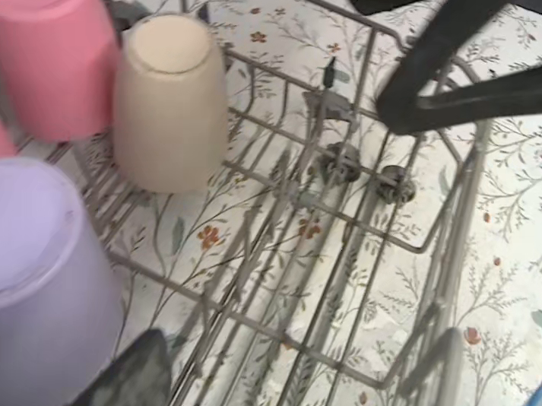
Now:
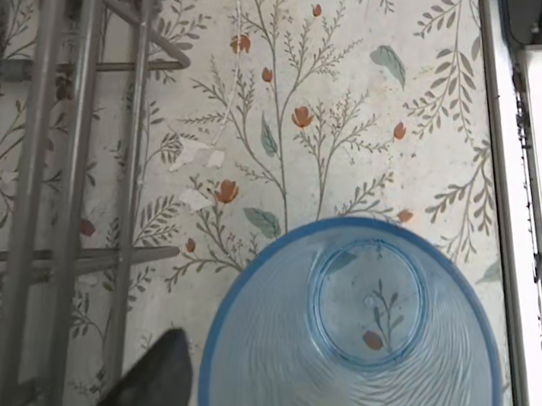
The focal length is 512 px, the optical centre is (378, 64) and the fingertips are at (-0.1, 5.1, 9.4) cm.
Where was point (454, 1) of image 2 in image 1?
out of view
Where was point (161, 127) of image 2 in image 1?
[365, 290]
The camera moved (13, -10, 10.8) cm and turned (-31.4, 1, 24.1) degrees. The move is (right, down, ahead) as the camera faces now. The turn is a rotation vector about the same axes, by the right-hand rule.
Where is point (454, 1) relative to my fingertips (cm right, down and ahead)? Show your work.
Same point in image 1: out of view, so can't triangulate
Depth by eye ≈ 31.3 cm
Right of the camera ≈ 4.7 cm
Down from the camera ≈ -3.6 cm
Offset = (right, down, depth) − fingertips = (4.7, -3.6, 31.3) − (-0.1, 5.1, 9.4) = (4.8, -8.7, 21.9) cm
If I closed now, would that point be between the fingertips? no
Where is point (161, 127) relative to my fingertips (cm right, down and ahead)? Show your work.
Same point in image 1: (365, 290)
Lens distortion: small
With the camera's turn undone = (365, 290) rotated by (31.4, -1, -24.1) degrees = (387, -8)
Shift in x = 387 − 161 = 226 px
Pixels from centre = 387 − 378 = 9 px
Depth = (focal length × move right − pixels from centre × move ahead) / shift = (512 × 13 − 9 × 10.8) / 226 = (6656 − 97.2) / 226 = 6558.8 / 226 = 29.0 cm
Right of the camera ≈ -12.3 cm
Down from the camera ≈ 3.3 cm
Offset = (right, down, depth) − fingertips = (-12.3, 3.3, 29.0) − (-0.1, 5.1, 9.4) = (-12.2, -1.8, 19.6) cm
If I closed now, would that point be between the fingertips? no
